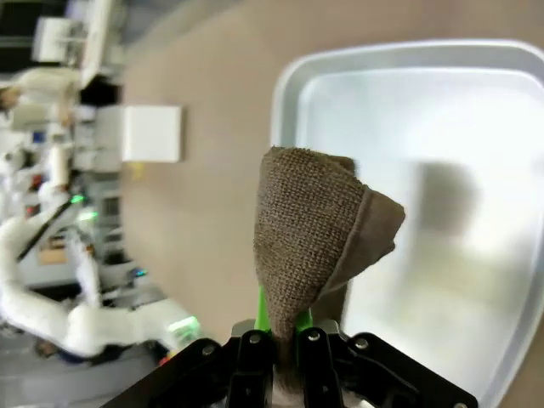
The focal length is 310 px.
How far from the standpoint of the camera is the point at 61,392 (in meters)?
2.51

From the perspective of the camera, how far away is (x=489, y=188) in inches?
8.11

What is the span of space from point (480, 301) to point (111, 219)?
235.1 centimetres

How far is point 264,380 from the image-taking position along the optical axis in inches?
3.14

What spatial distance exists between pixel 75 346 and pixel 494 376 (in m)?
0.93

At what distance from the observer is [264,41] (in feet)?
1.25

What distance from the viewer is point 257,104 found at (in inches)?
15.97

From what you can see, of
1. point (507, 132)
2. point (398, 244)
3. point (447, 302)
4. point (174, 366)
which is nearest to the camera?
point (174, 366)

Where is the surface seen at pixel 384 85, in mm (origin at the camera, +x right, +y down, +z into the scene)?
(106, -118, 266)

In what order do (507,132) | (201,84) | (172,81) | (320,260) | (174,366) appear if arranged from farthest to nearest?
(172,81) > (201,84) > (507,132) > (320,260) > (174,366)

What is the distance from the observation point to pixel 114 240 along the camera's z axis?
2.13 metres

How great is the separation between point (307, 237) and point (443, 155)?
190 mm

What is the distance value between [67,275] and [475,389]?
4.83 m

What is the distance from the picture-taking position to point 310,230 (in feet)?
0.36

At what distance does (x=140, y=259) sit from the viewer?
84.4 centimetres

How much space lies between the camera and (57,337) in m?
0.69

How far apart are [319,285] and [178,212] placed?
0.54 meters

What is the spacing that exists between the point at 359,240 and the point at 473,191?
0.565 feet

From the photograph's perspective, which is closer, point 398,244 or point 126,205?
point 398,244

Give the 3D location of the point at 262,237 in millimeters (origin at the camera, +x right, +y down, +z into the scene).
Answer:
(-4, 11, 118)

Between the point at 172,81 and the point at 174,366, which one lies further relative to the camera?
the point at 172,81

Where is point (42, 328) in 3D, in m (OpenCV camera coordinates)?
(-0.657, 0.340, 0.667)
